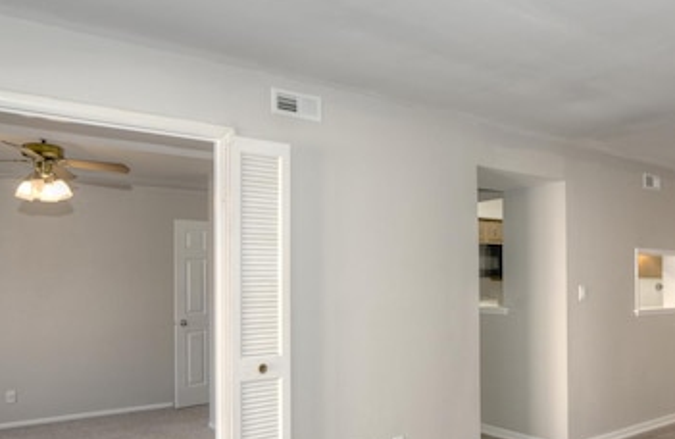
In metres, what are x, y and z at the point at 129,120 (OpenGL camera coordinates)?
(-0.98, 0.46, -3.08)

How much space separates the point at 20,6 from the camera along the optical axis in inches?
111

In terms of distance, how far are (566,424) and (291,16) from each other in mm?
3828

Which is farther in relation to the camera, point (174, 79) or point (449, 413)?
point (449, 413)

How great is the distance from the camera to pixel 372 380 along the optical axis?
11.9ft

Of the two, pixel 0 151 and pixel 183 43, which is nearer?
pixel 183 43

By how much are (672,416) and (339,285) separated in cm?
415

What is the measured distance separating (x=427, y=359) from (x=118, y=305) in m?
4.56

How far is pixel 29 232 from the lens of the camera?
6830mm

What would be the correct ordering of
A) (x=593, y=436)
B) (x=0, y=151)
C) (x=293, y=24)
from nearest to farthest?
(x=293, y=24) < (x=593, y=436) < (x=0, y=151)

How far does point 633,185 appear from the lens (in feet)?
17.4

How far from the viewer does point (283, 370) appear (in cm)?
325

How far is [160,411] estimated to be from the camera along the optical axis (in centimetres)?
703

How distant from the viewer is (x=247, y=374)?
3.15 metres

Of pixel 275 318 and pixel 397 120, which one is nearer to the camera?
pixel 275 318

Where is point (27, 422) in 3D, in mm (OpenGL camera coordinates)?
(-3235, -2189, -6545)

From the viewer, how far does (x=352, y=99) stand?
12.3 feet

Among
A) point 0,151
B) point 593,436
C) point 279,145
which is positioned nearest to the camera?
point 279,145

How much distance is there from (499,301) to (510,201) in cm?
104

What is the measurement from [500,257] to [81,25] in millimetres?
4049

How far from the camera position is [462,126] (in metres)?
4.20

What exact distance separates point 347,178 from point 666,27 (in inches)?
76.1

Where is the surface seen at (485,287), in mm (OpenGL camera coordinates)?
(1593, -732, -5976)
